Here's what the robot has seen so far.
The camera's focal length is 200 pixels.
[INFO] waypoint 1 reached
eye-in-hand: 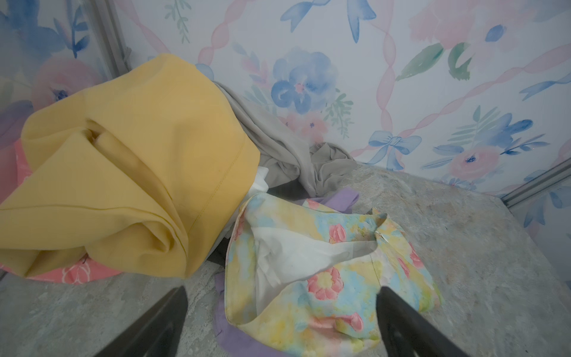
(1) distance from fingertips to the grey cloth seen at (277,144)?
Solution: Around 10.7 inches to the grey cloth seen at (277,144).
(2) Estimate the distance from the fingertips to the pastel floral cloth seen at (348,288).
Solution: Estimated at 8.1 inches.
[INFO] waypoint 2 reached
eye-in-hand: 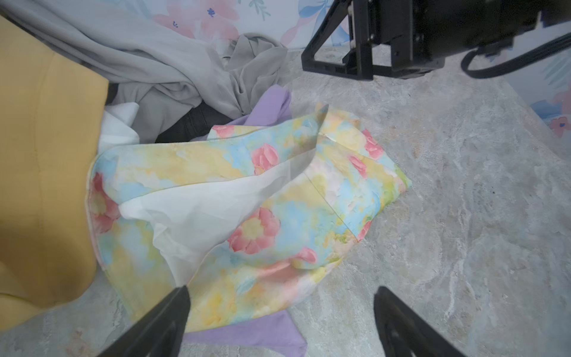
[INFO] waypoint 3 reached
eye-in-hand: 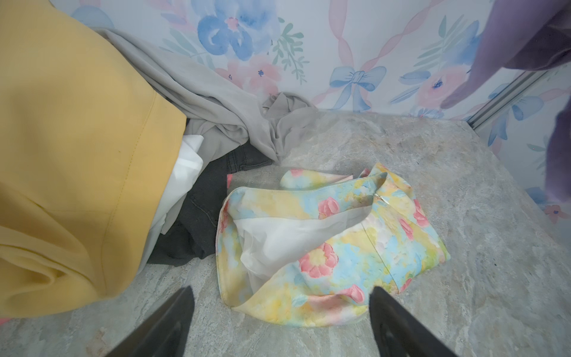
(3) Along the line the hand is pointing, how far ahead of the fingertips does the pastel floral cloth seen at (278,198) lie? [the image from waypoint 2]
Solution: 4.2 inches from the fingertips.
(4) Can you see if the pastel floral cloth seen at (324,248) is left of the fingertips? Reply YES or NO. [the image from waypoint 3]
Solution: NO
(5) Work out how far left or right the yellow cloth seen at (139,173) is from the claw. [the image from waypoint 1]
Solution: I'd say 5.9 inches left.
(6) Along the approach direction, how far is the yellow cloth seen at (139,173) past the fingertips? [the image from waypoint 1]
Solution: I'd say 5.4 inches.
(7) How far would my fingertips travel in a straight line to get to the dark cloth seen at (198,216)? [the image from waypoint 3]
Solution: That's about 7.9 inches.
